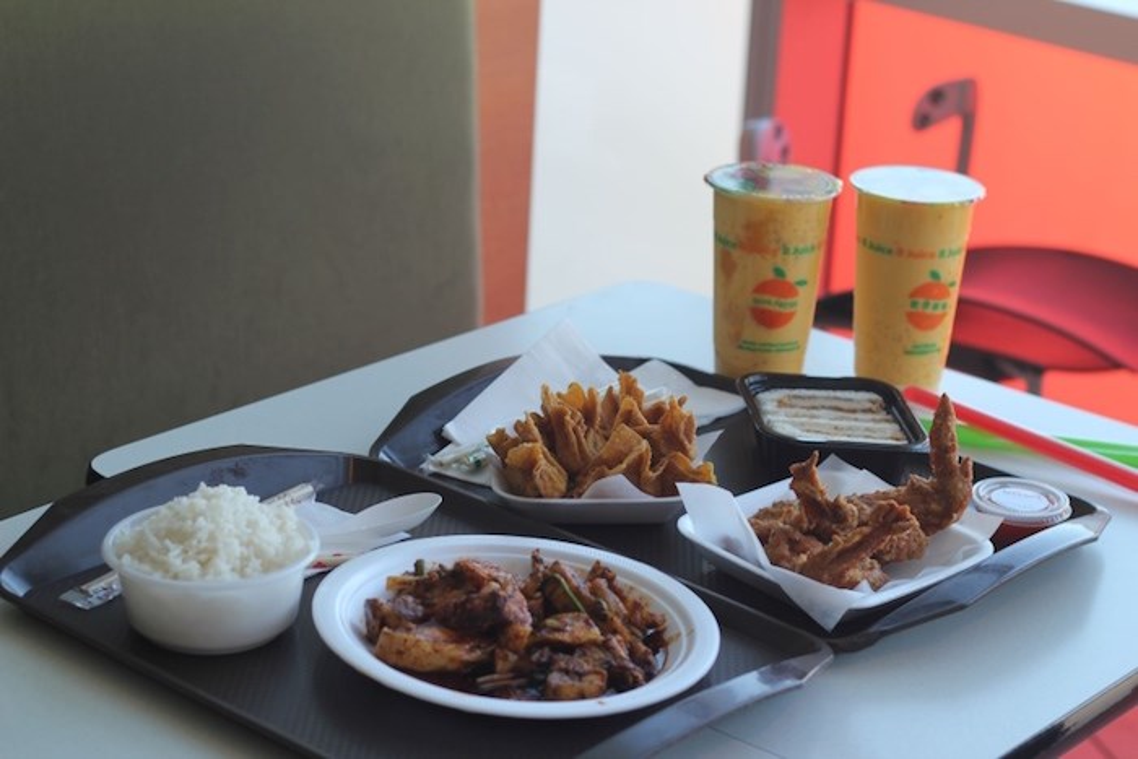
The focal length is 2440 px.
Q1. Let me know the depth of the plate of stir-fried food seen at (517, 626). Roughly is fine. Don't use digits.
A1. one hundred thirty-one centimetres

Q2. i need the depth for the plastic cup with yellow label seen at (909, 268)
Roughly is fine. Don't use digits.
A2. one hundred seventy-nine centimetres

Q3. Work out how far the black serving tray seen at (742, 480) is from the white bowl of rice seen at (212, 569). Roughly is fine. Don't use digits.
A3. forty-five centimetres

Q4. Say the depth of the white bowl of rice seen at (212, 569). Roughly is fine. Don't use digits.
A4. one hundred thirty-three centimetres

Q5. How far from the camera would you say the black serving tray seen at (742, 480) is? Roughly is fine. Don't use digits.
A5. one hundred sixty-five centimetres

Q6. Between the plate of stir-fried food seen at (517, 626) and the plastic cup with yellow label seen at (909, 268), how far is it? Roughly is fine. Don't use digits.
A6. fifty-nine centimetres

